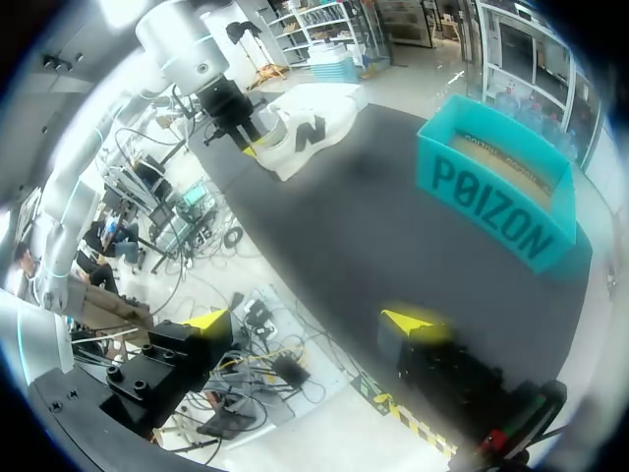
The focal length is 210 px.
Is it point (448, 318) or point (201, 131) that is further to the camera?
point (201, 131)

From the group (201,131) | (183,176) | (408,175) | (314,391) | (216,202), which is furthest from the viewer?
(183,176)

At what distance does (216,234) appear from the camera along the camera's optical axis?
5.973 ft

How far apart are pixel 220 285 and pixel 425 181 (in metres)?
1.559

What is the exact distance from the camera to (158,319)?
1.659 metres

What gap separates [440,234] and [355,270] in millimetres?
209

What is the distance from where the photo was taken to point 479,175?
0.272 metres

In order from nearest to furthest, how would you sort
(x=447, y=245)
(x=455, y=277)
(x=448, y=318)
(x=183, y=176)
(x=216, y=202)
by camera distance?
(x=448, y=318) → (x=455, y=277) → (x=447, y=245) → (x=216, y=202) → (x=183, y=176)

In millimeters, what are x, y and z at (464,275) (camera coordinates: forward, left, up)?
(329, -319, -77)

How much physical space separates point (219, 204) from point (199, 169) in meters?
1.306

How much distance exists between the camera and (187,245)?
74.91 inches

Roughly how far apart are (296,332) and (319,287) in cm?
73.5

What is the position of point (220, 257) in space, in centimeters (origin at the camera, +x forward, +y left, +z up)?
(167.1, 74.9, -16.2)

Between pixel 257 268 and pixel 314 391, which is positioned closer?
pixel 314 391

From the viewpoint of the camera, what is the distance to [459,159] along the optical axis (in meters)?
0.291

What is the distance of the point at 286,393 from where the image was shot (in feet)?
2.848

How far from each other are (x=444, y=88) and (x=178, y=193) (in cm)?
375.2

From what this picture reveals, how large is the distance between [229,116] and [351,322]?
0.433m

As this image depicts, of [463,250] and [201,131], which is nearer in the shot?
[463,250]

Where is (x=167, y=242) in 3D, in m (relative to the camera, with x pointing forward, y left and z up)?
(1.776, 1.435, -0.042)

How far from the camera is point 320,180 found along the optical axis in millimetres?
583

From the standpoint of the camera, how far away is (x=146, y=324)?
1.492 m

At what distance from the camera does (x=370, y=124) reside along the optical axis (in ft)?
2.083
